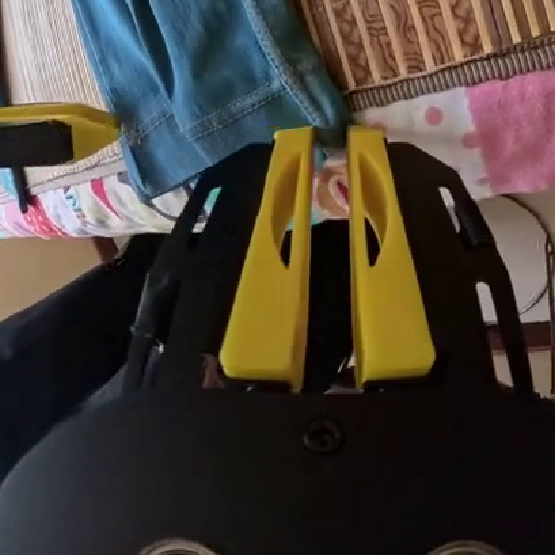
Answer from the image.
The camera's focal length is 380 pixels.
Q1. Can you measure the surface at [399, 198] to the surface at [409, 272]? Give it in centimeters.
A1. 2.1 cm

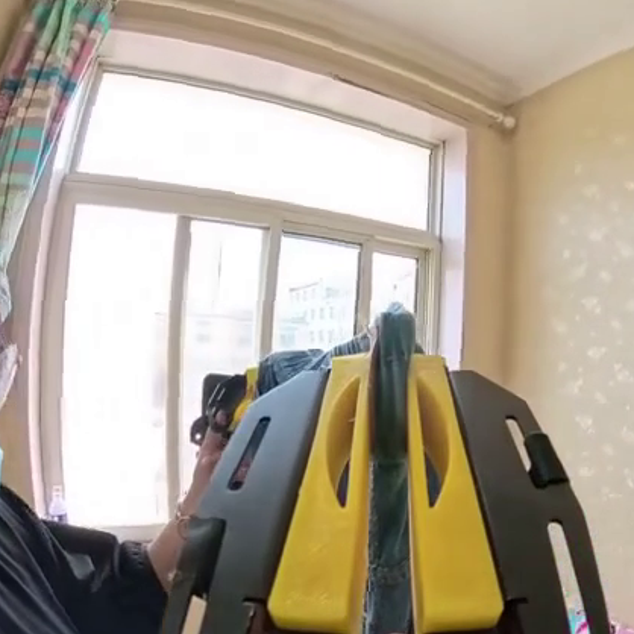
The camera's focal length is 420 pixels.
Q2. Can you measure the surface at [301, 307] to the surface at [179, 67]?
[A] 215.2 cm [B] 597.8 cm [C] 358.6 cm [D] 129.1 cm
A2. [D]

